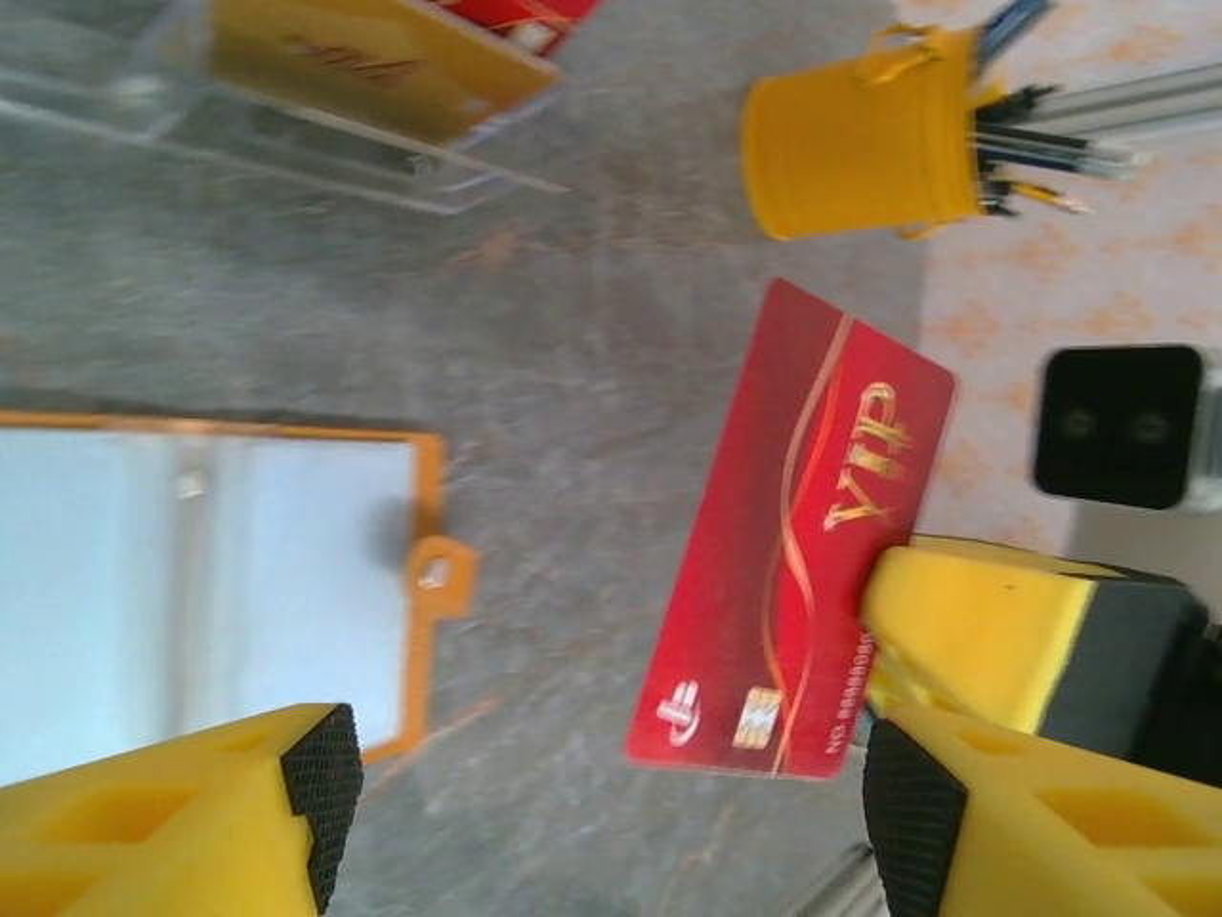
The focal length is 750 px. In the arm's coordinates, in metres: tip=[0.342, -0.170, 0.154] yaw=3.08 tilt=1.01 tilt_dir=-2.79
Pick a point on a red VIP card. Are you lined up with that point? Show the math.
Red VIP card: pixel (837, 411)
Spot straight below the gripper: (134, 583)
Offset right in the picture ≈ 0.062 m
Offset up in the picture ≈ 0.038 m
Picture right, in the arm's axes = (cos(yaw), sin(yaw)) = (cos(3.08), sin(3.08)) = (-0.998, 0.062)
Picture up, in the arm's axes = (-sin(yaw), cos(yaw)) = (-0.062, -0.998)
Move = offset right × picture right + offset up × picture up = 0.062 × (-0.998, 0.062) + 0.038 × (-0.062, -0.998) = (-0.064, -0.034) m
Target = tip + move = (0.342, -0.170) + (-0.064, -0.034) = (0.278, -0.204) m
Length of the move = √((-0.064)² + (-0.034)²) = 0.072 m
Lined up (within 0.02 m)? 0.072 ≥ 0.02, so no
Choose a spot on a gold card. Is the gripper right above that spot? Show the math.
Gold card: pixel (392, 65)
Spot straight below the gripper: (134, 583)
Offset right in the picture ≈ 0.058 m
Offset up in the picture ≈ 0.126 m
Picture right, in the arm's axes = (cos(yaw), sin(yaw)) = (cos(3.08), sin(3.08)) = (-0.998, 0.062)
Picture up, in the arm's axes = (-sin(yaw), cos(yaw)) = (-0.062, -0.998)
Move = offset right × picture right + offset up × picture up = 0.058 × (-0.998, 0.062) + 0.126 × (-0.062, -0.998) = (-0.066, -0.122) m
Target = tip + move = (0.342, -0.170) + (-0.066, -0.122) = (0.276, -0.292) m
Length of the move = √((-0.066)² + (-0.122)²) = 0.139 m
Lined up (within 0.02 m)? 0.139 ≥ 0.02, so no
